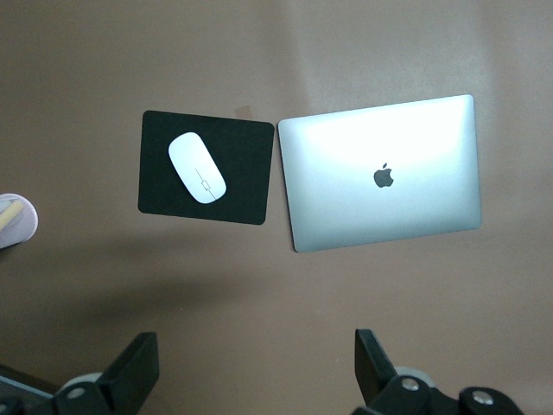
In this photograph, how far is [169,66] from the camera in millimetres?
509

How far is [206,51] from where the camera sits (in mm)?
506

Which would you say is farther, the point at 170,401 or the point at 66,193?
the point at 170,401

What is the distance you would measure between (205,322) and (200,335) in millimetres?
25

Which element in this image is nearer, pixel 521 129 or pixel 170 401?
pixel 521 129

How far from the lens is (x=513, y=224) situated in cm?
54.1

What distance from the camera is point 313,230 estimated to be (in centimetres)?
53.7

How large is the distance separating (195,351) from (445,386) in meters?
0.438

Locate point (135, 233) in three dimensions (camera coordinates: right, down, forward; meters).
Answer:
(-0.234, 0.035, 0.543)

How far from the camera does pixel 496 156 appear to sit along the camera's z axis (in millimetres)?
527

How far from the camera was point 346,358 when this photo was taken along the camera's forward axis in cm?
57.2

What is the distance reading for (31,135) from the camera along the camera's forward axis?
0.523m

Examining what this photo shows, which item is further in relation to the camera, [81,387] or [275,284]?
[275,284]

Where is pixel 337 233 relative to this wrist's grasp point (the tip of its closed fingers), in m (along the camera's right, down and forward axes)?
(0.104, -0.027, 0.373)

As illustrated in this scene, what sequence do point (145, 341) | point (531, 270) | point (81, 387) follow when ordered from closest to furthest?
point (81, 387)
point (145, 341)
point (531, 270)

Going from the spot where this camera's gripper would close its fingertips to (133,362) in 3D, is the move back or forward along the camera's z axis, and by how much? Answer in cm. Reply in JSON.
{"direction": "back", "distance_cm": 4.0}

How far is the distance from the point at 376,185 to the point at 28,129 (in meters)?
0.555

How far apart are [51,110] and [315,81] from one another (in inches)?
16.28

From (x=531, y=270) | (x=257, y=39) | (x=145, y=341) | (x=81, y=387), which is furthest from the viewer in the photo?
(x=531, y=270)

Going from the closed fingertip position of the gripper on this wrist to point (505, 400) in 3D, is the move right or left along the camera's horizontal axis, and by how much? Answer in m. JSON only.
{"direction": "right", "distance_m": 0.074}

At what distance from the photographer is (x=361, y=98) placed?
0.516 meters

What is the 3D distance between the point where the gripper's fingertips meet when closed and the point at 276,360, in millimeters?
452

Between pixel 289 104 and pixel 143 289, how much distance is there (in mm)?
383

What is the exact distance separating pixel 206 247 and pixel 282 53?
12.83 inches

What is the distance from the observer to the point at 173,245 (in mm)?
546

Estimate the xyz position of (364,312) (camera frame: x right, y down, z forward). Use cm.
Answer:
(14.3, 17.0, 56.1)

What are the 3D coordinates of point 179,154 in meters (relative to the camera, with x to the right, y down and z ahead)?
(-0.151, -0.086, 0.506)
